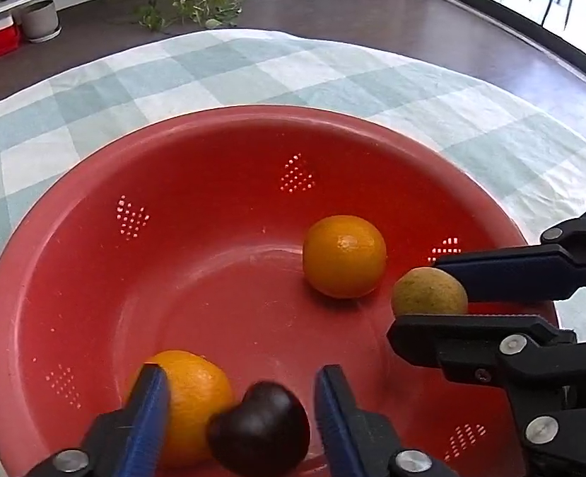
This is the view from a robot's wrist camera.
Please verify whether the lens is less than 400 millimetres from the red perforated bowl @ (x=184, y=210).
Yes.
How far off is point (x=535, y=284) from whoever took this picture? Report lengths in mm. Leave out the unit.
128
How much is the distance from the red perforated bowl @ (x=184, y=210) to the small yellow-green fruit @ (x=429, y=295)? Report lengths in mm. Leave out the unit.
114
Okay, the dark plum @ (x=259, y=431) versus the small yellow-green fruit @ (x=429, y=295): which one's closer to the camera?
dark plum
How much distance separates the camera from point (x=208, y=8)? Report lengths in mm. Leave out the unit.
1547
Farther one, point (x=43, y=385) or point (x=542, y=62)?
point (x=542, y=62)
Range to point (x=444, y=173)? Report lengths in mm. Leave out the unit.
177
